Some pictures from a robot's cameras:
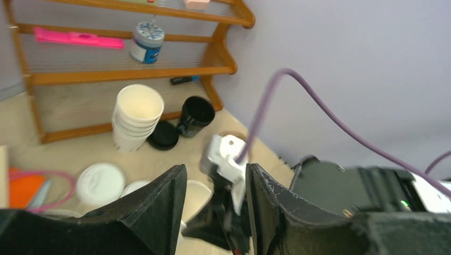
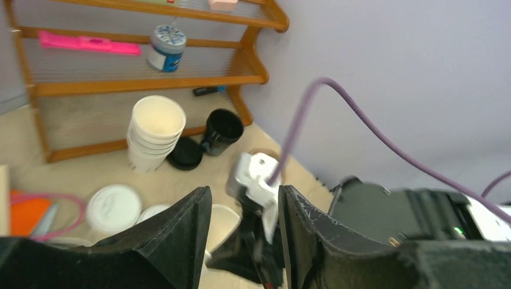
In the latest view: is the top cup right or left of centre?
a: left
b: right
a

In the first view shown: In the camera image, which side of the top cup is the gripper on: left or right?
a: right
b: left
a

